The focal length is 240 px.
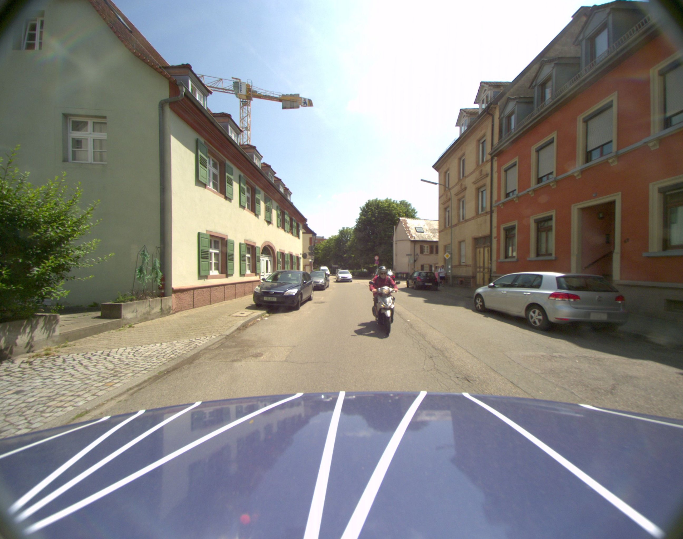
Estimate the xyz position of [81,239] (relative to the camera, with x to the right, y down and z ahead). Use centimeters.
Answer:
(-509, -63, 467)

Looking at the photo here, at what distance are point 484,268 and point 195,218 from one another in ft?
53.6

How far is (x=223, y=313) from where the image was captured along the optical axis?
8417 mm

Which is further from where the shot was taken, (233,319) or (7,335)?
(233,319)

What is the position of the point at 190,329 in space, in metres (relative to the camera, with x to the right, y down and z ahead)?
(-3.98, 1.51, 6.27)

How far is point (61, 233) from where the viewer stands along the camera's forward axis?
4.16 meters

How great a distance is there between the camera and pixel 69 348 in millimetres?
4653

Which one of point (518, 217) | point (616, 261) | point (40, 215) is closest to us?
point (40, 215)

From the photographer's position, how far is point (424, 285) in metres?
17.6

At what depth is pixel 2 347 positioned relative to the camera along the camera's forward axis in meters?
3.74

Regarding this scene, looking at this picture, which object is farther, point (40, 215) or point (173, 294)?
point (173, 294)

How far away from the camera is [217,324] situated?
6857 mm

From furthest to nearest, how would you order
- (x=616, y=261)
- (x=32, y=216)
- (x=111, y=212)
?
(x=616, y=261) > (x=111, y=212) > (x=32, y=216)

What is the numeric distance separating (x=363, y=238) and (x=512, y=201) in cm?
3090

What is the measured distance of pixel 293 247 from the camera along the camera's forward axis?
73.9ft

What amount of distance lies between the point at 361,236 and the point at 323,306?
33.2m

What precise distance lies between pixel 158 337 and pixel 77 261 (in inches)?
85.5

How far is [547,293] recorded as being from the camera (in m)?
5.87

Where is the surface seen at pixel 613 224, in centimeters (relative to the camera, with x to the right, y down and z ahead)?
(1026, -180, 911)

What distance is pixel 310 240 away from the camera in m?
31.5

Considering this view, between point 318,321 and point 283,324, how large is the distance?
1.12m

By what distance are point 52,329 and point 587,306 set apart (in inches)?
422

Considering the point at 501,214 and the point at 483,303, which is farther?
the point at 501,214
